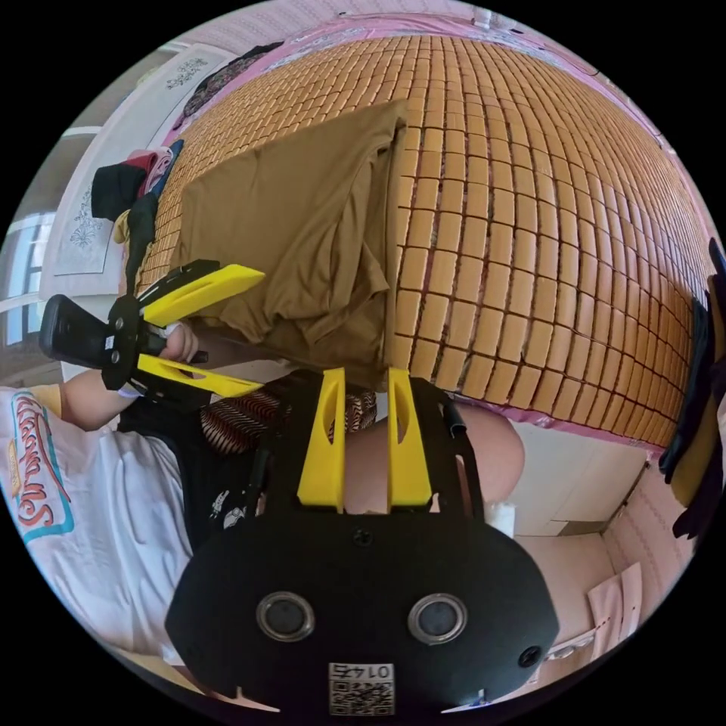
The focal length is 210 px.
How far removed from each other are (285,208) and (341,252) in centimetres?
12.2

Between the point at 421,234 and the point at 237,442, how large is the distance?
449 millimetres

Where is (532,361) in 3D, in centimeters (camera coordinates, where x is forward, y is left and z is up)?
(16.5, -15.9, 0.9)

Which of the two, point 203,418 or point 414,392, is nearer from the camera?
point 414,392

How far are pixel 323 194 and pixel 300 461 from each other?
266 mm

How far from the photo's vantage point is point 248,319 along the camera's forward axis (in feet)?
0.795

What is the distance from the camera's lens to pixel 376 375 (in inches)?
8.42

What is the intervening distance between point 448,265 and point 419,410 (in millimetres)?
156

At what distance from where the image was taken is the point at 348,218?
0.580 ft

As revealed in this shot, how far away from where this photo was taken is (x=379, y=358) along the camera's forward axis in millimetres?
207

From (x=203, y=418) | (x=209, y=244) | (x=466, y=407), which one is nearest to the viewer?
(x=466, y=407)

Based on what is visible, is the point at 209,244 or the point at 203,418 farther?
the point at 203,418

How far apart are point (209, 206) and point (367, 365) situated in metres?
0.425

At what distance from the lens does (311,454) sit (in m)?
0.071

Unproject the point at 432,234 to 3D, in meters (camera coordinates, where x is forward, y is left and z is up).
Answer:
(0.176, -0.067, 0.133)

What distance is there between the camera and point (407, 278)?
191 millimetres

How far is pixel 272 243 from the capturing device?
22.3 centimetres

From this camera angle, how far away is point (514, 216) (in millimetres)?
144

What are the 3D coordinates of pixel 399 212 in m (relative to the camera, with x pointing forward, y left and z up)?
(0.180, -0.036, 0.160)

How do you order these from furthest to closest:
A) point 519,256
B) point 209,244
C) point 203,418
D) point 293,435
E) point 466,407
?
point 203,418 > point 209,244 > point 466,407 > point 519,256 > point 293,435

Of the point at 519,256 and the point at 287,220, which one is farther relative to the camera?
the point at 287,220

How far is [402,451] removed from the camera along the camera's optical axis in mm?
72

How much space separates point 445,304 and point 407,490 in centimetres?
17.0
